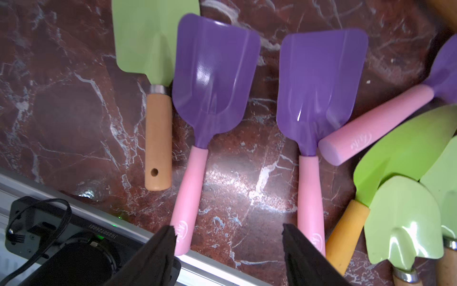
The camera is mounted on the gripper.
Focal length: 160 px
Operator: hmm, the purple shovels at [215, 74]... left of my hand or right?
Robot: left
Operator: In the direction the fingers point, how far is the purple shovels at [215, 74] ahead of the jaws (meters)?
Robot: 0.091 m
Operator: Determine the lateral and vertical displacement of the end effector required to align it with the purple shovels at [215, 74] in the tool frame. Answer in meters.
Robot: left: 0.011 m, then up: 0.074 m
